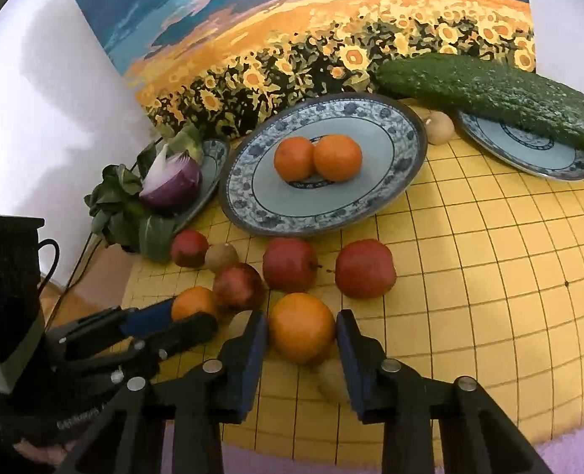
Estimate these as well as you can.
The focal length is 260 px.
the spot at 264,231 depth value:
169 millimetres
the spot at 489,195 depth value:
133 millimetres
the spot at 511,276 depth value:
103 millimetres
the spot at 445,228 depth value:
136 millimetres
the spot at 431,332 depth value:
110 millimetres
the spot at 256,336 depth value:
96 millimetres
